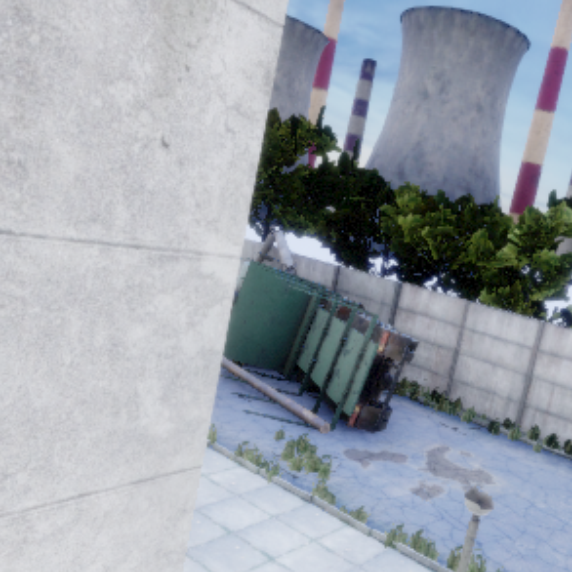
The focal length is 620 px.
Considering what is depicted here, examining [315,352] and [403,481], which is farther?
[315,352]

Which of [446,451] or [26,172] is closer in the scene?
[26,172]

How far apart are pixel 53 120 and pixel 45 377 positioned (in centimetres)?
121

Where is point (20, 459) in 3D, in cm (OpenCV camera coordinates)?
(-123, 85, 332)

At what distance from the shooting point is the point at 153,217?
352 centimetres

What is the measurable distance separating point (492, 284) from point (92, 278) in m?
18.9

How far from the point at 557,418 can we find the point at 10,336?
18.5 m

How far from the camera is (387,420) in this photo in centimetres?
1731

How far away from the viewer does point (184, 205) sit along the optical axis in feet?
11.9

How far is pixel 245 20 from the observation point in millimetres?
3630

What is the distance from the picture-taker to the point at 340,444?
52.1 feet

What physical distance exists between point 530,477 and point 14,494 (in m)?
14.9

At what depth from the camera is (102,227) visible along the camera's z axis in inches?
132

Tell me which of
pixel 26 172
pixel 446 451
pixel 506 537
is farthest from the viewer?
pixel 446 451

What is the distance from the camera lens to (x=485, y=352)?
2018 centimetres

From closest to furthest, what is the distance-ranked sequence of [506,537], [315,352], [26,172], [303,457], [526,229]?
[26,172], [506,537], [303,457], [315,352], [526,229]

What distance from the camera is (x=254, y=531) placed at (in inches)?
438

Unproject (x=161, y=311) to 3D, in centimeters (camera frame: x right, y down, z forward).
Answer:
(-65, 15, 369)

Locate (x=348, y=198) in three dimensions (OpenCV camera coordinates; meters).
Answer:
(3.15, -4.12, 29.83)

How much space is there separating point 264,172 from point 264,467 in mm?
18786

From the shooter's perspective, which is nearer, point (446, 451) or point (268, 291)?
point (446, 451)

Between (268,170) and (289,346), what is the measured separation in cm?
1092

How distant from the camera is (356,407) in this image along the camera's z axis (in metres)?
16.7
